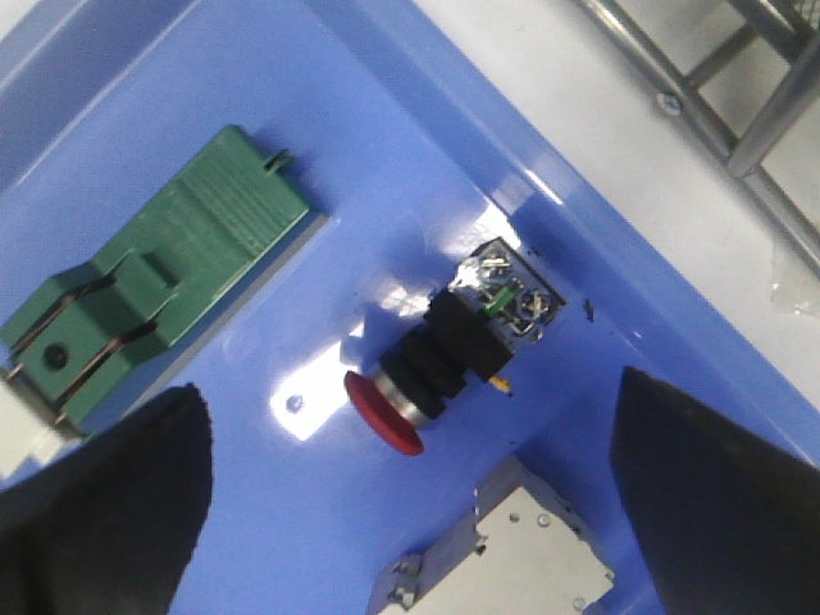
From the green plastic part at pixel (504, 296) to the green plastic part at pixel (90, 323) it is 139 mm.
